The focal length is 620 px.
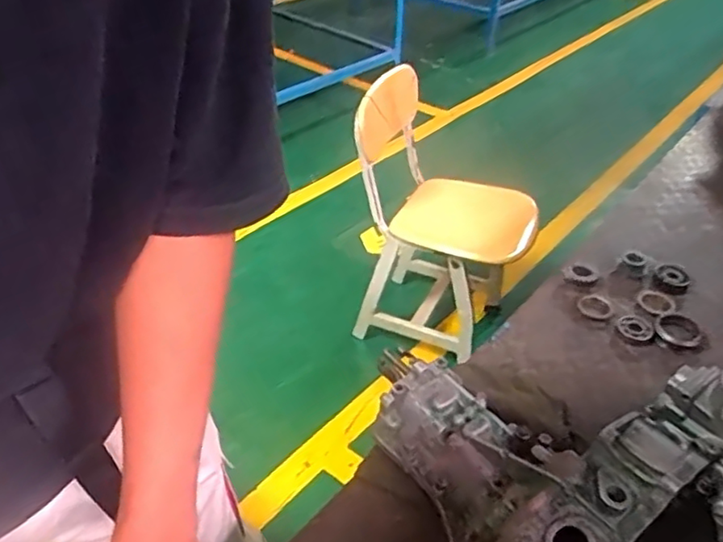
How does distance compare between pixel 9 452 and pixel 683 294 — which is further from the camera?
pixel 683 294

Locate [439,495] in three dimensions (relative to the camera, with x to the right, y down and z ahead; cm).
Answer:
(8.9, 25.7, 70.5)

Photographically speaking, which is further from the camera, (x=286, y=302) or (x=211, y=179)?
(x=286, y=302)

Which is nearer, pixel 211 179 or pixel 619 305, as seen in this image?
pixel 211 179

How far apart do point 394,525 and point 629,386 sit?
15.85 inches

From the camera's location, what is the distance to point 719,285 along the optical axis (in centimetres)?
102.3

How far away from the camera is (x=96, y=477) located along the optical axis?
545mm

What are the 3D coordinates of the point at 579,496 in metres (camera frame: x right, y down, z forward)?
(0.206, 0.213, 0.580)

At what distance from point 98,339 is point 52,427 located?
8.1 centimetres

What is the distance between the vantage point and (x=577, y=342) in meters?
0.931

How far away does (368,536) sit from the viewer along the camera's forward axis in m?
0.684

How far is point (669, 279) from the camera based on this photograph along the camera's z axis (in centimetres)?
109.0

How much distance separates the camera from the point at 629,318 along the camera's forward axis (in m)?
0.982

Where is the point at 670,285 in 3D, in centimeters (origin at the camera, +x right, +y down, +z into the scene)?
(54.8, 2.7, 108.3)

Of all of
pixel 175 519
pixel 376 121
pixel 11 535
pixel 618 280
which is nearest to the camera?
pixel 175 519

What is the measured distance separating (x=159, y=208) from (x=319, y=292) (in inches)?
73.33

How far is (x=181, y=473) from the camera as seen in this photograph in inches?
17.07

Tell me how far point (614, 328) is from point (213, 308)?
0.731m

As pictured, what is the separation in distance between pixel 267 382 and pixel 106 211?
4.564ft

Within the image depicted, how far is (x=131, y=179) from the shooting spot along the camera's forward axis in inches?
13.91

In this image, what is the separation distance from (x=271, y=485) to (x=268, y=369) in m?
0.354

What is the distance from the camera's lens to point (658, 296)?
1.026 meters

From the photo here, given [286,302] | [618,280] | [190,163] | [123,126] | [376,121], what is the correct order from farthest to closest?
[286,302] > [376,121] > [618,280] > [190,163] > [123,126]
